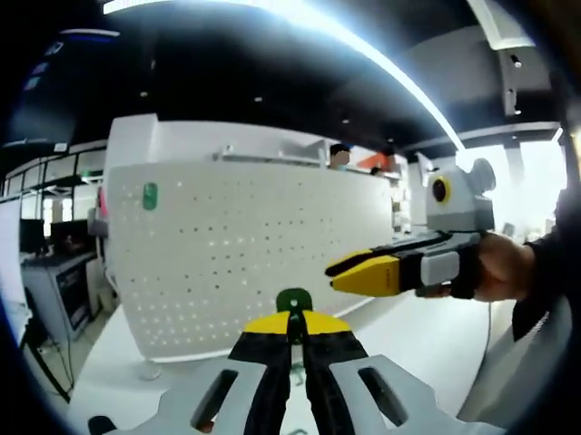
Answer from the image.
Let me know the depth of the spot at pixel column 433, row 267. Give it in centimeters. Number only. 10.4
Give the depth of the spot at pixel column 214, row 184 relative to the camera. Give it in centimeters. Number only. 30.5
What distance separates the spot at pixel column 262, row 181 from the camera? Give it in centimeters. Number only. 34.9
